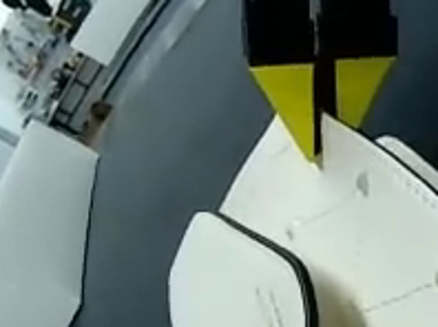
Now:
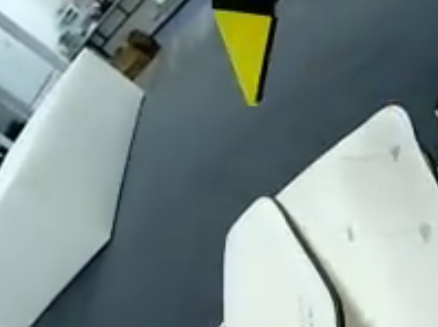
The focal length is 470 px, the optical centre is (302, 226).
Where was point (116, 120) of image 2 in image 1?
[72, 185]
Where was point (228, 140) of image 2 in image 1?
[175, 176]
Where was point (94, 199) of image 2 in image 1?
[61, 267]
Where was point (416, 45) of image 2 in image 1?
hidden
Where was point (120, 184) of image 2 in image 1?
[87, 247]
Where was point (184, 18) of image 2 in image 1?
[128, 74]
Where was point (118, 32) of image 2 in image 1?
[80, 106]
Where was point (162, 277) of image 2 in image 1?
out of view
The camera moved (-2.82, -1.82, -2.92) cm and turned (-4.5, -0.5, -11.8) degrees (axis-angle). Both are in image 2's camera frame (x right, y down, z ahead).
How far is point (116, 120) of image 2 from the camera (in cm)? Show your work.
Same point in image 1: (72, 185)
Lens distortion: too large to triangulate
Depth ~ 69.7 cm
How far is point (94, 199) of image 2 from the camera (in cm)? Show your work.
Same point in image 1: (61, 267)
Lens distortion: too large to triangulate
Depth ~ 55.7 cm
